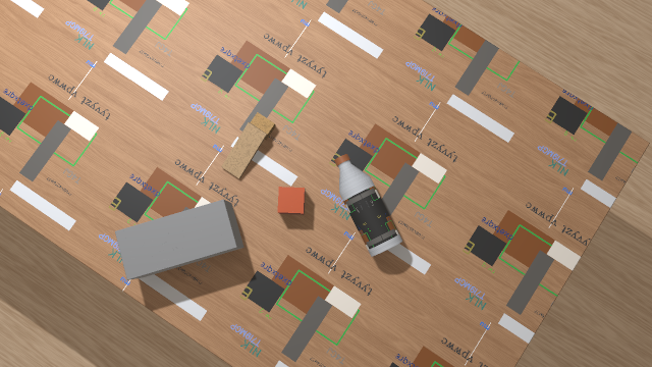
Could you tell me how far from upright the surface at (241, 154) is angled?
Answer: 75°.
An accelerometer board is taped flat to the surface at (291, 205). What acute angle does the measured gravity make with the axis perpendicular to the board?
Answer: 0°.
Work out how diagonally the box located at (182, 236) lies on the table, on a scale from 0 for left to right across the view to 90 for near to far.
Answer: 17°.
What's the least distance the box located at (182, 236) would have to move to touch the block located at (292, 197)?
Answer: 0.087 m.
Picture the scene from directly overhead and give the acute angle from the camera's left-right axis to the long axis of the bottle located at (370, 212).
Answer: 64°.
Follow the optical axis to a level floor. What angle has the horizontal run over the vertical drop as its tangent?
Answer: 7°.
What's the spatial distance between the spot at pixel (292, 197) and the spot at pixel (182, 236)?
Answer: 0.219 m.
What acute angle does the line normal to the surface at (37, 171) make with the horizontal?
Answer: 90°.
